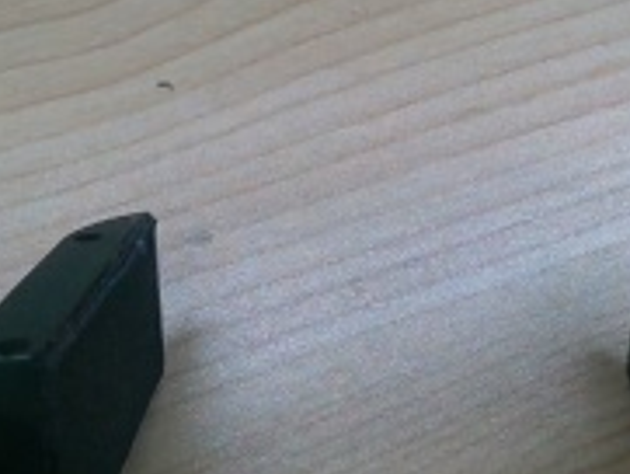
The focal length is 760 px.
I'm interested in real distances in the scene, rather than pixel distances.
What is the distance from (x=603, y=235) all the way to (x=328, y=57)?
57 millimetres

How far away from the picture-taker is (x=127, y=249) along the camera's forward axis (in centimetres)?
8.4

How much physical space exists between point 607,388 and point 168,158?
77 millimetres

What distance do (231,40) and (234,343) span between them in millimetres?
58

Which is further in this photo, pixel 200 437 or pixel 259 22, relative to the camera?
pixel 259 22

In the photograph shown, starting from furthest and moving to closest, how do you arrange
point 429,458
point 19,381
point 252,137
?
point 252,137
point 429,458
point 19,381

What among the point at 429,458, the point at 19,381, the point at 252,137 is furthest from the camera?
the point at 252,137

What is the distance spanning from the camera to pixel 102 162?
0.13 m

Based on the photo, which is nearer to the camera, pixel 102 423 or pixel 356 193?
pixel 102 423

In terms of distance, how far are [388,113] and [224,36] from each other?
34 millimetres

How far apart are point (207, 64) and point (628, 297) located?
0.08 m

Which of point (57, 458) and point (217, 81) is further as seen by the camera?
point (217, 81)

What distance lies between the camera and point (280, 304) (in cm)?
11.5

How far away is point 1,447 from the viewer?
0.07 meters

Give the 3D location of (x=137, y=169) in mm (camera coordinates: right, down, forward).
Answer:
(-29, -11, 126)

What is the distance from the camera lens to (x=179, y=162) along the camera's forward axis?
0.414ft

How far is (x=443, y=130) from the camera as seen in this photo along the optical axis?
0.13m

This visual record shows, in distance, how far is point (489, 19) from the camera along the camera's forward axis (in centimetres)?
14.1

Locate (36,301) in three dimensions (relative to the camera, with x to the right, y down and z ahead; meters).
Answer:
(-0.027, 0.006, 0.073)

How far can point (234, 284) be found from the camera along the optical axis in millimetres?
116

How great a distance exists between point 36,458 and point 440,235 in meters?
0.07

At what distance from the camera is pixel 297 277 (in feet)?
0.38

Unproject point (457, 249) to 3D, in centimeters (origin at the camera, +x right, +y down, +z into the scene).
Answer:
(2.2, 0.2, 11.9)
